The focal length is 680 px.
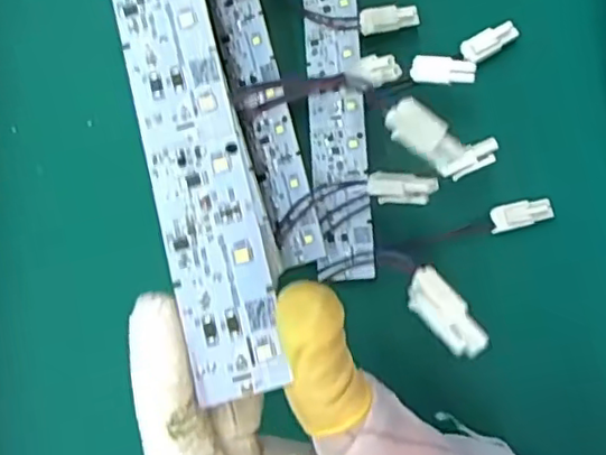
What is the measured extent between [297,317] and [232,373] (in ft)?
0.074

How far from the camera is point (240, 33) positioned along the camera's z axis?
0.295 m

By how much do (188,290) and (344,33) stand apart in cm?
16.4

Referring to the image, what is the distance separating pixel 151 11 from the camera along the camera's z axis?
0.591 ft

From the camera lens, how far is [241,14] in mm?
294

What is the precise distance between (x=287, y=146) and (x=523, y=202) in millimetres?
106

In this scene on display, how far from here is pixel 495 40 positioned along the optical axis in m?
0.295

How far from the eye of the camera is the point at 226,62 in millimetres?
300

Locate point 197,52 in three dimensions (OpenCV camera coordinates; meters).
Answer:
(-0.028, -0.047, 0.179)

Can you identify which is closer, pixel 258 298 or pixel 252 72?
pixel 258 298

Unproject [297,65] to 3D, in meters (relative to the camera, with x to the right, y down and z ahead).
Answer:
(-0.003, -0.073, 0.300)

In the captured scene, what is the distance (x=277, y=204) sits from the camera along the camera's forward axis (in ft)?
0.954

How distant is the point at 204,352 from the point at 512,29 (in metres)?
0.207

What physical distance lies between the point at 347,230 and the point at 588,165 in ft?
0.369

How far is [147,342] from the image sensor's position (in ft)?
0.559

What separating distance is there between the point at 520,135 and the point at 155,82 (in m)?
0.184

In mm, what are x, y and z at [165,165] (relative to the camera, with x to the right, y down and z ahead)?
(-36, -16, 177)

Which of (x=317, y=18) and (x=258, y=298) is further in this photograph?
(x=317, y=18)

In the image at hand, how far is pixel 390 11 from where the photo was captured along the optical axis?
11.45 inches

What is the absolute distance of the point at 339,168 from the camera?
29.2 centimetres
